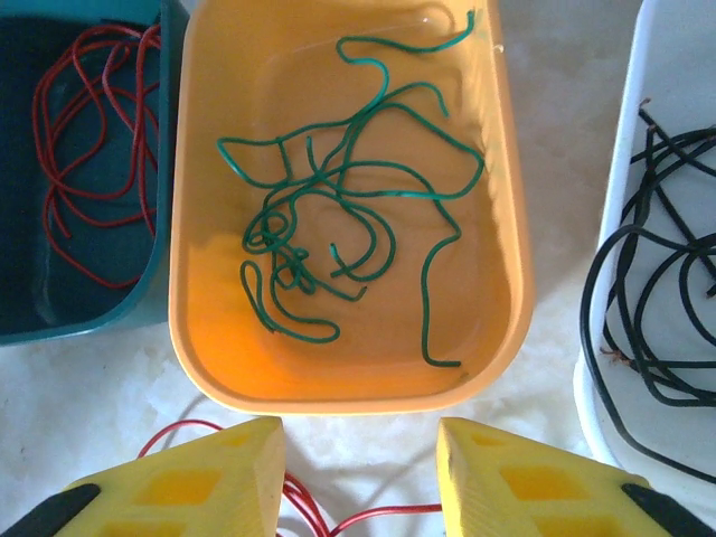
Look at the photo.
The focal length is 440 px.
<question>After spinning the image half a turn, is the teal bin at (48,299) on the right-hand side?
[1] yes
[2] no</question>
<answer>1</answer>
<question>A hand reaching in from which edge of the photo is less likely to knock the teal bin at (48,299), left or right?
[1] right
[2] left</question>
<answer>1</answer>
